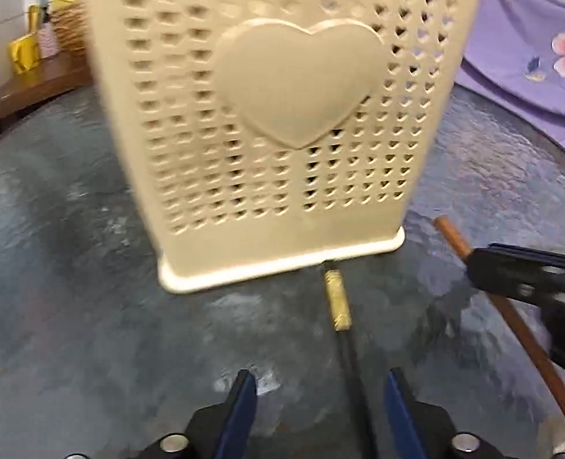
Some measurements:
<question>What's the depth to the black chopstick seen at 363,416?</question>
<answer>About 12.1 centimetres.</answer>
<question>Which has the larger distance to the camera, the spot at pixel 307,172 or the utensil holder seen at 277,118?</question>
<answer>The spot at pixel 307,172.</answer>
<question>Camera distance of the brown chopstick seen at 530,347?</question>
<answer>About 12.1 centimetres.</answer>
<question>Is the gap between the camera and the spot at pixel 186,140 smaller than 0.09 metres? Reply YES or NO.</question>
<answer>NO.</answer>
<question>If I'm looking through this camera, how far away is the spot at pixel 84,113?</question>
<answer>About 36.9 centimetres.</answer>
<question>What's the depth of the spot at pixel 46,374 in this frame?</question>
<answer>About 13.3 centimetres.</answer>
